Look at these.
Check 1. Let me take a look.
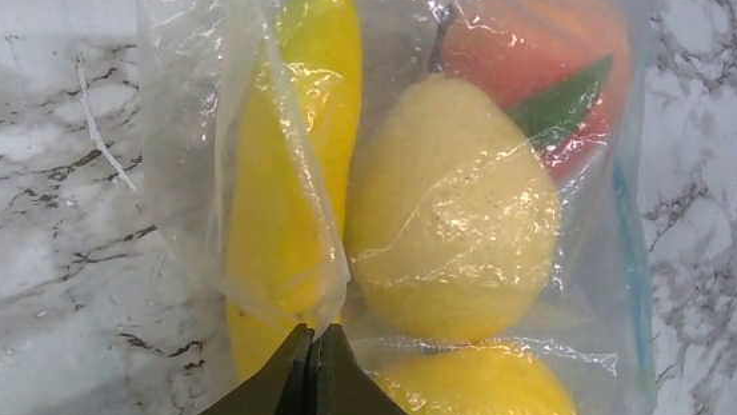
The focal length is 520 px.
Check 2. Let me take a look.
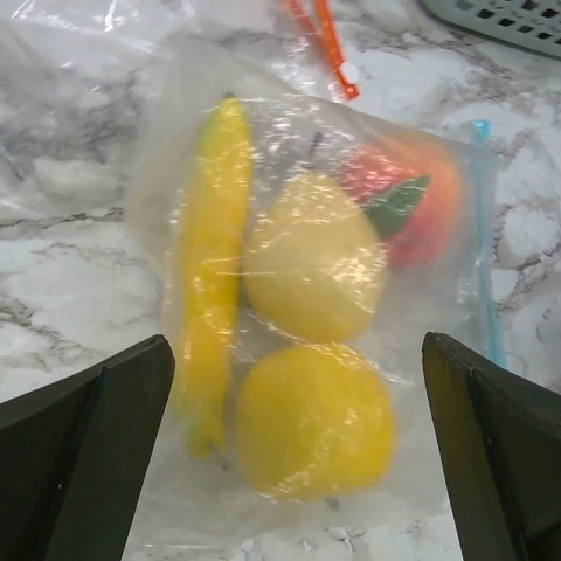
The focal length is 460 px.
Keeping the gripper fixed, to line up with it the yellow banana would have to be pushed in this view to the right.
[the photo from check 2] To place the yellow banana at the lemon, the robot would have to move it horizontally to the right in the image.
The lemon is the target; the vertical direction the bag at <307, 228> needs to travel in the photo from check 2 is down.
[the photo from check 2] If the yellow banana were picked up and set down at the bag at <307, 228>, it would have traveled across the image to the right.
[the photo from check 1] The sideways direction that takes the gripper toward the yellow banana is left.
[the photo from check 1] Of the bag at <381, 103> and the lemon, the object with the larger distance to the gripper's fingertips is the bag.
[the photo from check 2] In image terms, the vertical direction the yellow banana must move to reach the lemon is down.
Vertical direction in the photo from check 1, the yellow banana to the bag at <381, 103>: up.
